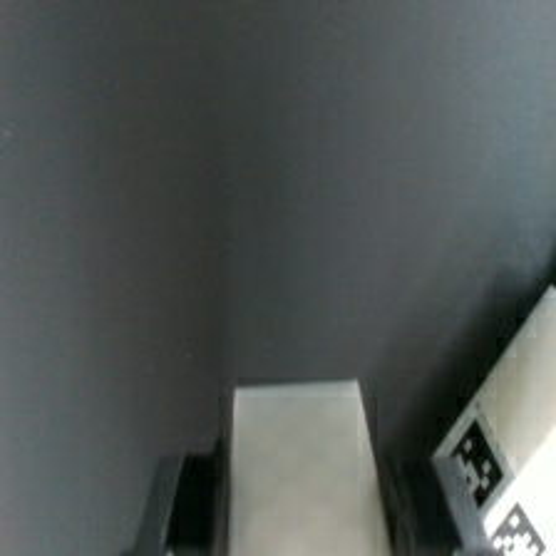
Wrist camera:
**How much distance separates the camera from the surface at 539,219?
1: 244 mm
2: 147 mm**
2

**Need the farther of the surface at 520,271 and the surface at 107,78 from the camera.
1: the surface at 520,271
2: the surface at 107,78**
1

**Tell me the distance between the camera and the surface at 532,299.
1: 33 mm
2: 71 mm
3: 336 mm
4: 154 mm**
4

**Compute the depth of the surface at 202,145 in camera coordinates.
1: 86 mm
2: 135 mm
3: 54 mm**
2

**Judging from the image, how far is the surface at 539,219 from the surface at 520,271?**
13 mm

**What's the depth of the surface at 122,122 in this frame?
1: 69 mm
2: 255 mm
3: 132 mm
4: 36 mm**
3

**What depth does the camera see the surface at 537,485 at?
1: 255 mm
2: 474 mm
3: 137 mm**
3

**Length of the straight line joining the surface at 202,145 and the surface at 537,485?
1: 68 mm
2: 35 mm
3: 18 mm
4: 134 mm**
4

